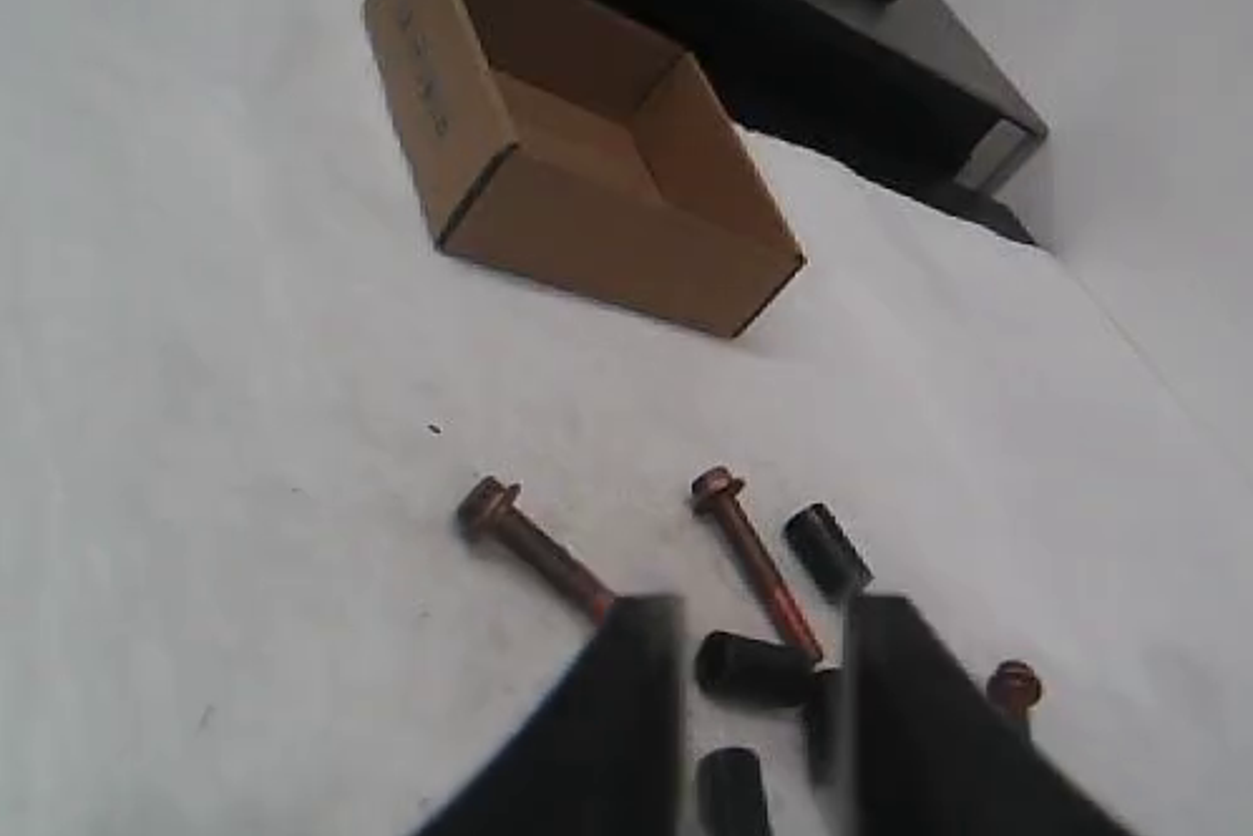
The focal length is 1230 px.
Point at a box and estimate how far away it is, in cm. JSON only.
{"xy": [456, 94], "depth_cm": 46.3}
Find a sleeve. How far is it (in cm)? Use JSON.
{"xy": [756, 671], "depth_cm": 38.1}
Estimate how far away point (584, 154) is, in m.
0.586
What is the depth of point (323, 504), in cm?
33.7
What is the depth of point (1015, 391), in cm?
74.3
